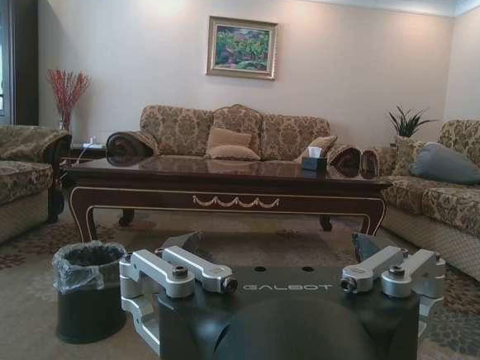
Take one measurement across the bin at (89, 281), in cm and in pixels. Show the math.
Actual span ≈ 34.7 cm
Endpoints: (89, 243), (89, 342)
Apparent span = 342 - 243 = 99 px
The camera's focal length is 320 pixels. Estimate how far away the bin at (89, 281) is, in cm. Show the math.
Depth = focal length × actual span / apparent span = 320 × 34.7 / 99 = 112.2 cm
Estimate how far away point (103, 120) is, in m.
3.65
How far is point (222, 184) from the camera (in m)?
1.70
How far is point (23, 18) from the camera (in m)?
3.21
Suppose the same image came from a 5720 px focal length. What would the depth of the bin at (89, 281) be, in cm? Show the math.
Depth = focal length × actual span / apparent span = 5720 × 34.7 / 99 = 2004.9 cm
